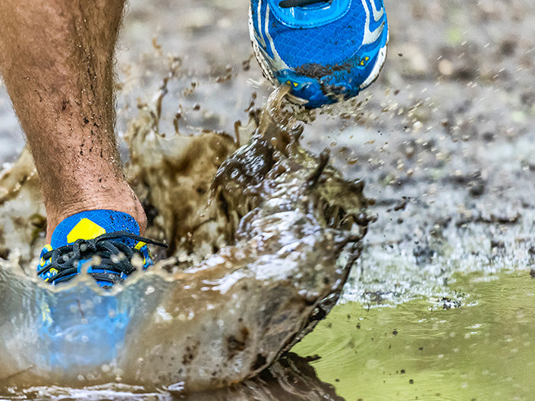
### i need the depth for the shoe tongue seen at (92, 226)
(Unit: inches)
47.2 in.

